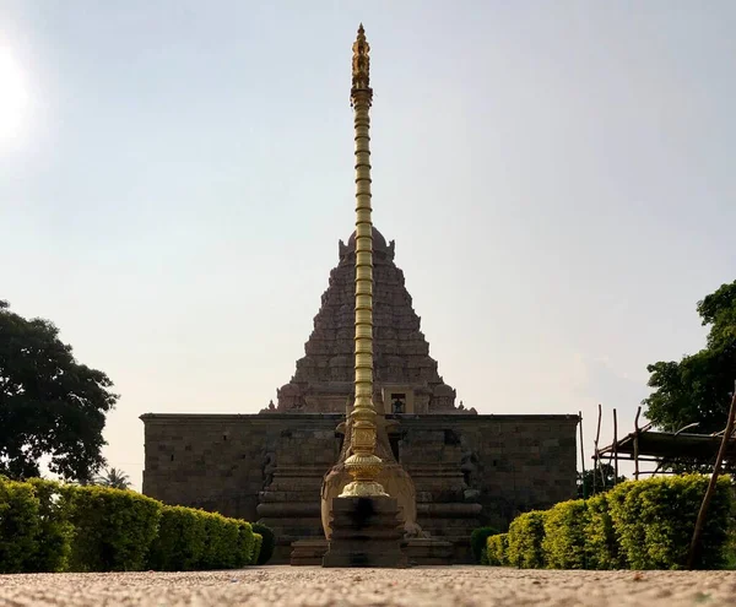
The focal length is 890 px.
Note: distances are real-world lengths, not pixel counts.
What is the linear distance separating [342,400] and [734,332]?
22175 mm

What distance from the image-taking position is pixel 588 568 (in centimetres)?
1319

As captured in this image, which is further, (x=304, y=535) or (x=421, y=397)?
(x=421, y=397)

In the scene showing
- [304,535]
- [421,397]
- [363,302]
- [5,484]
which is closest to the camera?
[5,484]

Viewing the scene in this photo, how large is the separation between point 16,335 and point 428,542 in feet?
68.6

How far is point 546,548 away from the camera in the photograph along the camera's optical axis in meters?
15.7

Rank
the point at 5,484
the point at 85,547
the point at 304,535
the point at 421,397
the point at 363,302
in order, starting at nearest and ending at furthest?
the point at 5,484 < the point at 85,547 < the point at 363,302 < the point at 304,535 < the point at 421,397

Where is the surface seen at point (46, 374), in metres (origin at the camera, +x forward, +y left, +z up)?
(37.69, 13.70, -3.03)

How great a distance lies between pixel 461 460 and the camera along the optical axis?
105ft

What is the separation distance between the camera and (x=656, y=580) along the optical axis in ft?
13.0

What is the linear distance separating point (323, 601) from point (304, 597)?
0.64ft

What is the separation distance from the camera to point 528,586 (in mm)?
3729

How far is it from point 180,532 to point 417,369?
35435 millimetres

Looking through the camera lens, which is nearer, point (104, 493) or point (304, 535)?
point (104, 493)

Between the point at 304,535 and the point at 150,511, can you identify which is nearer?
the point at 150,511

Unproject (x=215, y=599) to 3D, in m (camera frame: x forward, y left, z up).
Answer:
(3.52, 0.61, -1.18)

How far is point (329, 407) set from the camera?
48250 mm

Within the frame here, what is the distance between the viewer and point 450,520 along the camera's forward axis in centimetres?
3003

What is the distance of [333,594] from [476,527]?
2742 centimetres

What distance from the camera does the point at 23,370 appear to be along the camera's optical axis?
37.0m

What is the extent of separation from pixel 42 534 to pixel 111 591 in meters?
7.36

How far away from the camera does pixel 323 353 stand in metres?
51.6

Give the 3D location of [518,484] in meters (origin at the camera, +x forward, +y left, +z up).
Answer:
(33.50, -5.68, -6.86)
